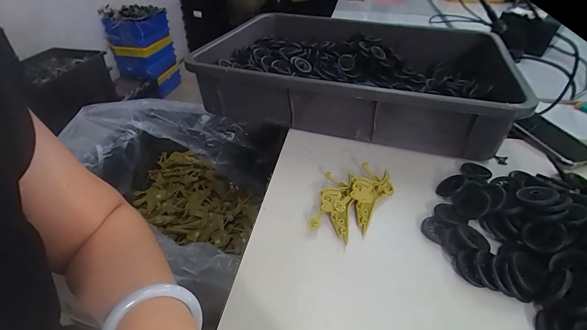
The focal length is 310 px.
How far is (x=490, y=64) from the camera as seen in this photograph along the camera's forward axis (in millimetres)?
580

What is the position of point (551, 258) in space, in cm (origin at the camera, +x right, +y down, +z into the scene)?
(24.9, 9.1, 29.5)

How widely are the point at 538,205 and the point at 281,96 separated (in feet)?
1.100

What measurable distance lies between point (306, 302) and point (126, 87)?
208.6cm

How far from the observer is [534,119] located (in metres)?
0.550

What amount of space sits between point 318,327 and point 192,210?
0.577 meters

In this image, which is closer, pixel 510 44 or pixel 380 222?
pixel 380 222

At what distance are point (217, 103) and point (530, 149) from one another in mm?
496

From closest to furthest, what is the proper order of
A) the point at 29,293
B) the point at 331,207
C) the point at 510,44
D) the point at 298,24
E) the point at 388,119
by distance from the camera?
the point at 29,293, the point at 331,207, the point at 388,119, the point at 298,24, the point at 510,44

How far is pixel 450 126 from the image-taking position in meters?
0.407

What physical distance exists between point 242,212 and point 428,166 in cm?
50.8

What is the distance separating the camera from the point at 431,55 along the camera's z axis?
654 millimetres

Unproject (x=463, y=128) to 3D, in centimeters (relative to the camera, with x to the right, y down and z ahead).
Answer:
(22.3, -4.8, 40.3)

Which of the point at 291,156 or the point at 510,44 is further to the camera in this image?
the point at 510,44

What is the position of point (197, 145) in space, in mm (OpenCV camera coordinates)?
(-242, -49, 776)

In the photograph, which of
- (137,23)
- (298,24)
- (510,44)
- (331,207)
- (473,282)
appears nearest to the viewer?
(473,282)

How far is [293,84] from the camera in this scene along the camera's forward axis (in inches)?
17.12

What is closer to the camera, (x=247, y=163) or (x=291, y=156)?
(x=291, y=156)

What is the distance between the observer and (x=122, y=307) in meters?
0.221

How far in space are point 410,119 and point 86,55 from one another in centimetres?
170.6

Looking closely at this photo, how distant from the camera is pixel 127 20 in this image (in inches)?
73.17

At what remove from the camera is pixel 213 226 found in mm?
700

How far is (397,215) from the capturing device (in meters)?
0.367
